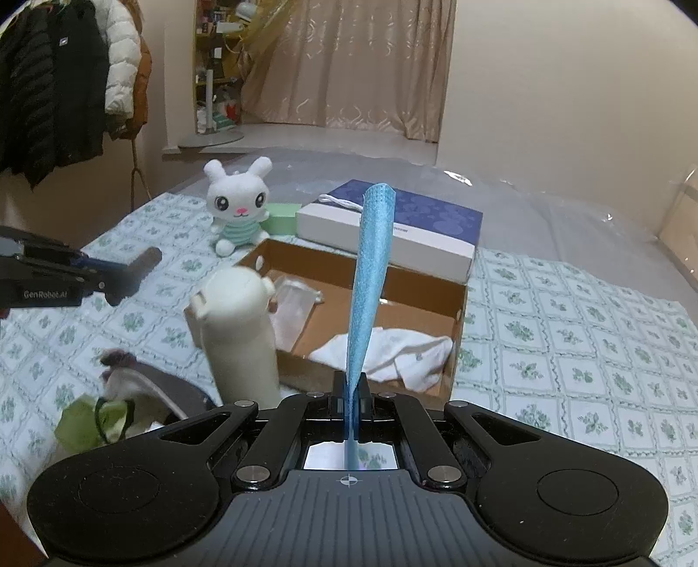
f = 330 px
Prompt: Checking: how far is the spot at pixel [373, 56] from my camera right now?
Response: 1597 mm, roughly.

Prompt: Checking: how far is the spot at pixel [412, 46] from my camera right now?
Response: 1483 mm, roughly.

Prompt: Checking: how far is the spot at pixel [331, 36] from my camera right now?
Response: 1561 mm, roughly.

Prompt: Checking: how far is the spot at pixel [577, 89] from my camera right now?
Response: 861 mm, roughly.

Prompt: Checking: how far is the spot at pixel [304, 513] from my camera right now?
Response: 50 mm, roughly.

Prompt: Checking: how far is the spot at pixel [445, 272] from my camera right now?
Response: 569 mm, roughly.

